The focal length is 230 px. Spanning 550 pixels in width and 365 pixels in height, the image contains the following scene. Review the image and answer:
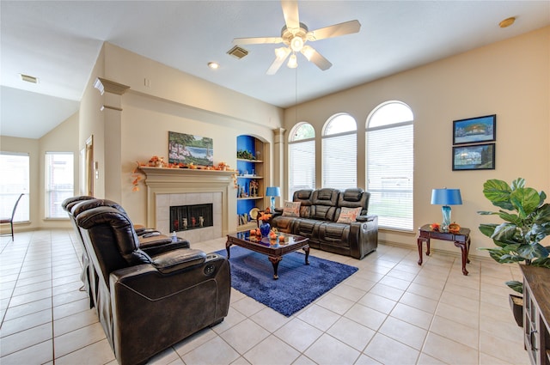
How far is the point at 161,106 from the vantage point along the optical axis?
4250 mm

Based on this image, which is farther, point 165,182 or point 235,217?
point 235,217

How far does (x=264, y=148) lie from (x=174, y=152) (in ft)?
8.85

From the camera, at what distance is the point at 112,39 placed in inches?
132

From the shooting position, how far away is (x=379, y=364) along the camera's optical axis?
1.61 metres

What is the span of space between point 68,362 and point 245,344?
1.24 metres

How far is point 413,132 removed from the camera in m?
4.29

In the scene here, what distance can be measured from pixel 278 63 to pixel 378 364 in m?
3.25

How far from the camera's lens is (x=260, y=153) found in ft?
21.6

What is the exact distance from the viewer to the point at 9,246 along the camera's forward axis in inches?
178

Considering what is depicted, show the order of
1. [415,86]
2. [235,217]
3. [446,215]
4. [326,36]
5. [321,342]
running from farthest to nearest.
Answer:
1. [235,217]
2. [415,86]
3. [446,215]
4. [326,36]
5. [321,342]

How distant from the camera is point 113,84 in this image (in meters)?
3.49

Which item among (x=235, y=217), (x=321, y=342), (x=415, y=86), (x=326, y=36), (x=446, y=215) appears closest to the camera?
(x=321, y=342)

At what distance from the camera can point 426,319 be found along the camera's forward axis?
2.12 m

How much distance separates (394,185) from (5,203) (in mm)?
9130

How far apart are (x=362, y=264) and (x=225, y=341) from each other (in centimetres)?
238

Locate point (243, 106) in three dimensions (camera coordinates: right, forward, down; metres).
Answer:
(-0.75, 5.47, -1.83)

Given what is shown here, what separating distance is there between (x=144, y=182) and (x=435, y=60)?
18.0ft

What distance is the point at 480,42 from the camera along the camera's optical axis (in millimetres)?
3455

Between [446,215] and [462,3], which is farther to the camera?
[446,215]

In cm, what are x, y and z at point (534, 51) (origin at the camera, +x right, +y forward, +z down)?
(362, 320, -184)

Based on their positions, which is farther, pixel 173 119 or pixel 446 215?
pixel 173 119

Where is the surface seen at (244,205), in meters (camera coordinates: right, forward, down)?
(-0.84, 6.32, 0.64)
